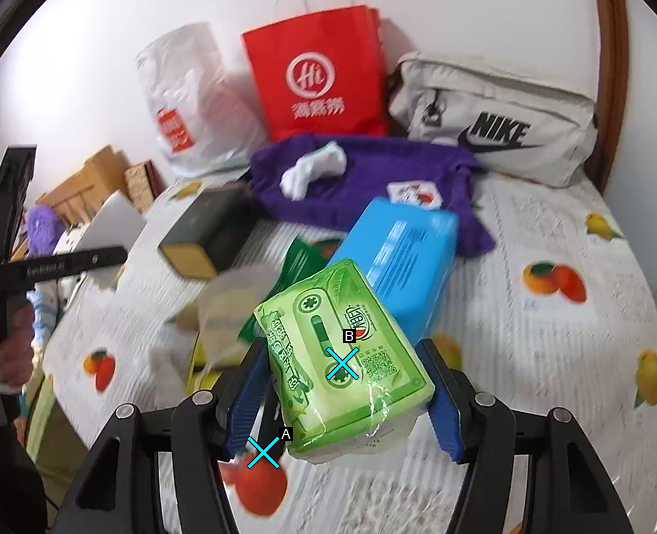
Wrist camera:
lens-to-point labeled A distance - 172 mm
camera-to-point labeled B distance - 96 mm
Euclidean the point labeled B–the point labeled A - 140 mm
